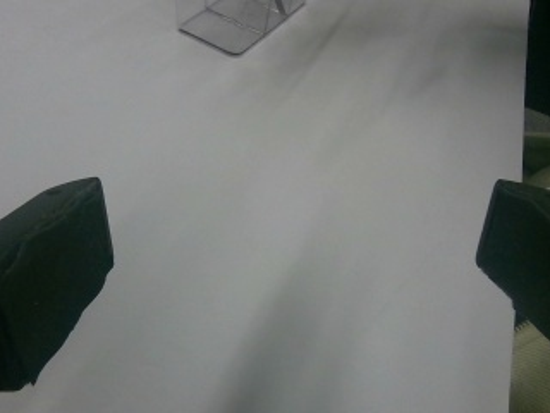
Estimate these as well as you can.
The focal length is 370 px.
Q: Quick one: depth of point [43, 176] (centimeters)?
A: About 19.4 cm.
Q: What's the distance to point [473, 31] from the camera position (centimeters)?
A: About 38.0 cm.
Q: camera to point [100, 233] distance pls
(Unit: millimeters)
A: About 79 mm.
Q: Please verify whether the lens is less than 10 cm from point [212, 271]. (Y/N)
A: N.
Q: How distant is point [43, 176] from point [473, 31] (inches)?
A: About 16.0 in.
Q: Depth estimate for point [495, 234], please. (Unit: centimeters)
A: About 7.6 cm.
